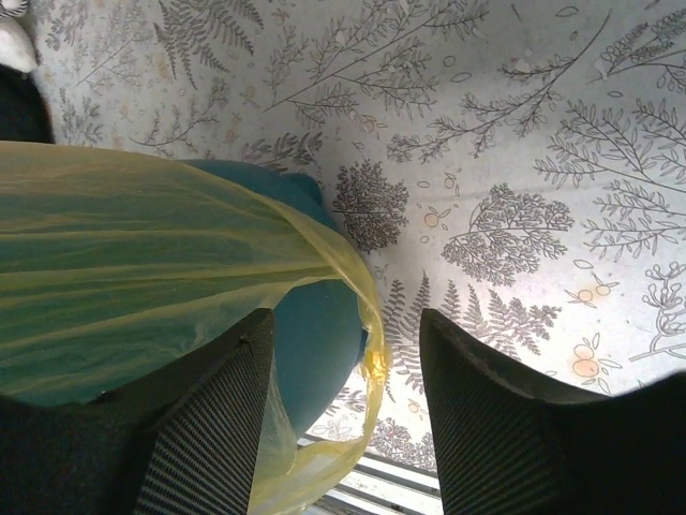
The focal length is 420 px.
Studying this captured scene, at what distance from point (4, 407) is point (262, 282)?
0.145 metres

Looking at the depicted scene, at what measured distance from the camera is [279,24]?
0.928 ft

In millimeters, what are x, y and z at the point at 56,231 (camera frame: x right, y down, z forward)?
(-98, -11, 140)

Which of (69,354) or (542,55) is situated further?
(542,55)

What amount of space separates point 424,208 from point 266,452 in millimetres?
166

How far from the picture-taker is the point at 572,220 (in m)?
0.216

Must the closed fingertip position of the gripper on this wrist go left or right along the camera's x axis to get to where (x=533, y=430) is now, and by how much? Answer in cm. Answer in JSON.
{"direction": "right", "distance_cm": 2.6}

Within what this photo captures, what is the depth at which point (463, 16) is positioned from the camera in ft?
0.717

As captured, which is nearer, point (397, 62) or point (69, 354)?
point (69, 354)

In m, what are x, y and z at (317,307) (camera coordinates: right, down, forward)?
(-0.014, 0.022, 0.213)

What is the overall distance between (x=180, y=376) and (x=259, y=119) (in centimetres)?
26.5

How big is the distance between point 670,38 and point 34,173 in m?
0.264

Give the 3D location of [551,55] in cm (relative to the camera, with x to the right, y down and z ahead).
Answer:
(10.1, -10.2, 20.1)

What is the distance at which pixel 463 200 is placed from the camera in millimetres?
246

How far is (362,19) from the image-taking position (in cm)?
25.0

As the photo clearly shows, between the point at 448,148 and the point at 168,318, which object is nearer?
the point at 168,318

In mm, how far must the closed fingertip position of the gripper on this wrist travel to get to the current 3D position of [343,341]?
91

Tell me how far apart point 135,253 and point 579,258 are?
212 mm

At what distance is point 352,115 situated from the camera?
0.890 ft

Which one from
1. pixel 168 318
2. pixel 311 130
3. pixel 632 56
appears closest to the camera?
pixel 168 318

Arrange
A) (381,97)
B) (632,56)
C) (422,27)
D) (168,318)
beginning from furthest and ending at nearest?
(381,97)
(422,27)
(632,56)
(168,318)

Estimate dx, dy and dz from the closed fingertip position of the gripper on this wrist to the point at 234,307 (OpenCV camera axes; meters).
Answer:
(-0.044, -0.001, 0.016)

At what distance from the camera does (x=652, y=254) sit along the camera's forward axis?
200 millimetres

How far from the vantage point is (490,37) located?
8.43 inches

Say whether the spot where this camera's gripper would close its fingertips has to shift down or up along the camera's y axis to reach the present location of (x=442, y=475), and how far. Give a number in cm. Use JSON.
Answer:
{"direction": "down", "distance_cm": 3.9}

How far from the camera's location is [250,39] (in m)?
0.300

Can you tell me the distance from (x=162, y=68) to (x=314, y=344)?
0.965 ft
